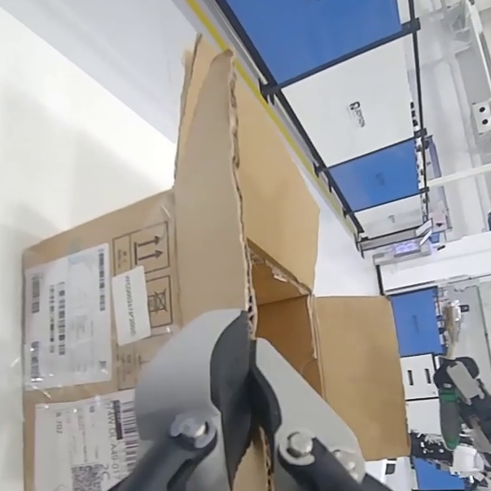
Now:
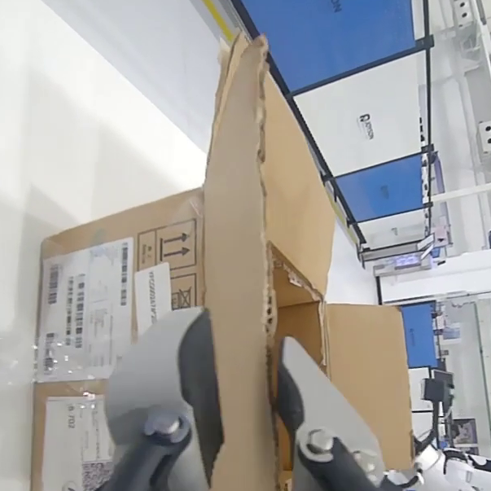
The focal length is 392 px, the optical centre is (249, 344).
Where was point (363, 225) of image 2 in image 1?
[360, 215]
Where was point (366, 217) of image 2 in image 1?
[363, 205]
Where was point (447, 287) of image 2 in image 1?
[448, 272]
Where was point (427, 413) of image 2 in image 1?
[431, 400]
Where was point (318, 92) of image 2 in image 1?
[306, 82]
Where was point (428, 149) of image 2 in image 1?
[421, 134]
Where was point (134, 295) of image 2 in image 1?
[112, 300]
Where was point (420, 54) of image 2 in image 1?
[407, 38]
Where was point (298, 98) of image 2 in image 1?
[286, 90]
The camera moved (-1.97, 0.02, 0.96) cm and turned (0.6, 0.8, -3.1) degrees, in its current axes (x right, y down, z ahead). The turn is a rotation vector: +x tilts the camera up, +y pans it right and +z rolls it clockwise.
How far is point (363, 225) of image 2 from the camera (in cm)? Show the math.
Match in image 1: (360, 215)
Lens distortion: small
With the camera's turn undone = (360, 215) rotated by (-0.6, -0.8, 3.1) degrees = (360, 226)
Disparity in x = 360 - 363 = -3 px, too small to triangulate
Depth: about 492.8 cm
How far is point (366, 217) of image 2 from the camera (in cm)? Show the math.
Match in image 1: (363, 205)
Lens distortion: small
With the camera's turn undone = (363, 205) rotated by (-0.6, -0.8, 3.1) degrees = (364, 216)
Disparity in x = 364 - 366 = -2 px, too small to triangulate
Depth: about 473.8 cm
